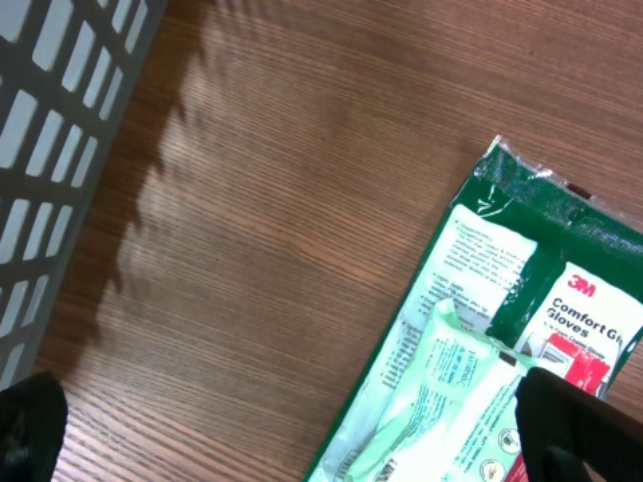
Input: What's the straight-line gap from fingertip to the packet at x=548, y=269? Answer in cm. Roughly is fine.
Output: 22
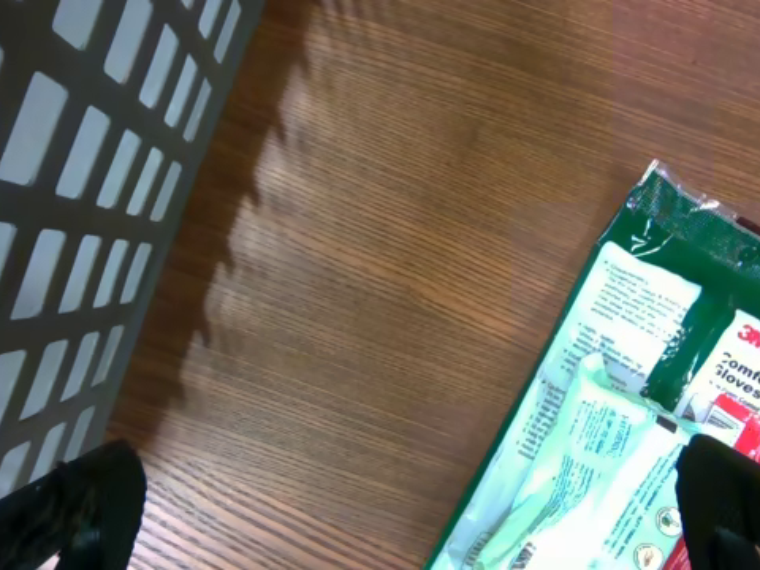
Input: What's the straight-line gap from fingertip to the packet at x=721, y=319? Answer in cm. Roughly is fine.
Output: 22
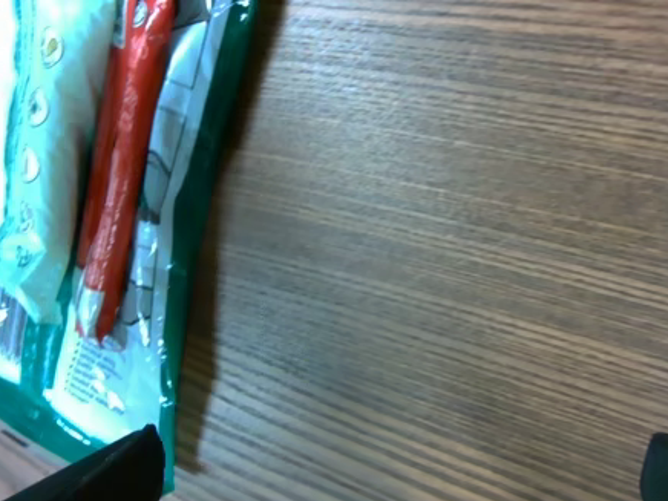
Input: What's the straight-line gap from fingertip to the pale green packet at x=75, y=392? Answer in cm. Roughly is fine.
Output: 18
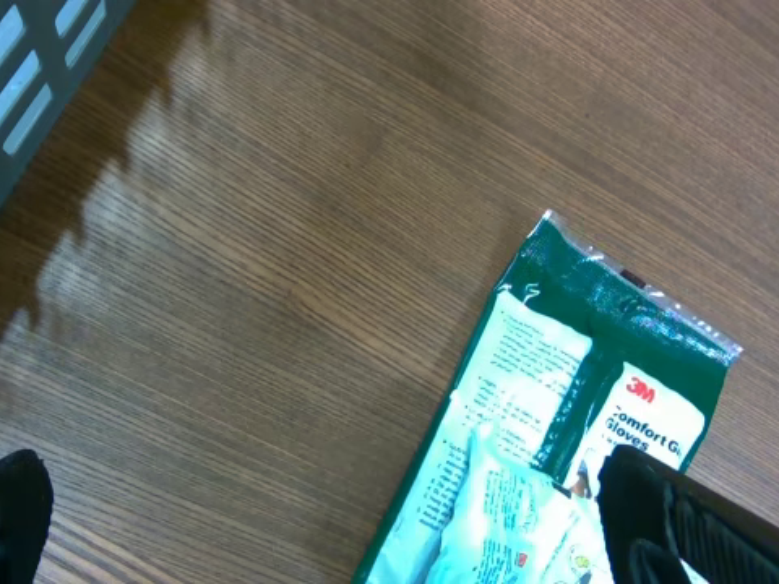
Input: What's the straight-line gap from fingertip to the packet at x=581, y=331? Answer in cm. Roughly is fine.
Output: 21
